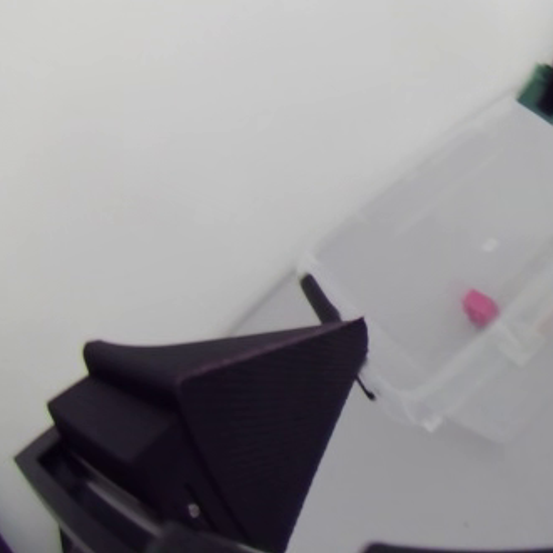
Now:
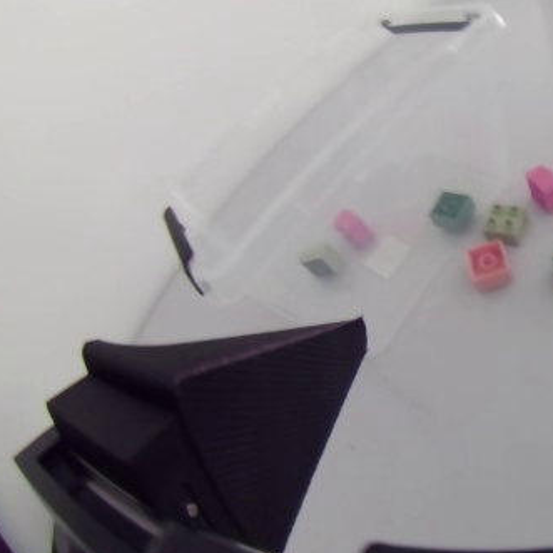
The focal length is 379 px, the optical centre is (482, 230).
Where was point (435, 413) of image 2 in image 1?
out of view
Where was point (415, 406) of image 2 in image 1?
[538, 496]
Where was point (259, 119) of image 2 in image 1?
[406, 189]
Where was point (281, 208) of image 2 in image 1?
[490, 341]
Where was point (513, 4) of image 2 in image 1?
out of view
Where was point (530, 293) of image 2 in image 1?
out of view
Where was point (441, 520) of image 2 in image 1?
out of view
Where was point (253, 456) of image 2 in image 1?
on the gripper
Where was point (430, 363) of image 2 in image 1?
out of view
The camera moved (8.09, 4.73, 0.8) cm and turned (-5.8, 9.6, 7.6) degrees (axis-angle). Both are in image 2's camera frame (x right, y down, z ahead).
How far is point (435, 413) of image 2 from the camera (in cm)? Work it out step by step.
Same point in image 1: out of view, so can't triangulate
Depth by eye ≈ 26.4 cm
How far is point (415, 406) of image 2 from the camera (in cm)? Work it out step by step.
Same point in image 1: (538, 496)
Lens distortion: too large to triangulate
Depth by eye ≈ 27.1 cm
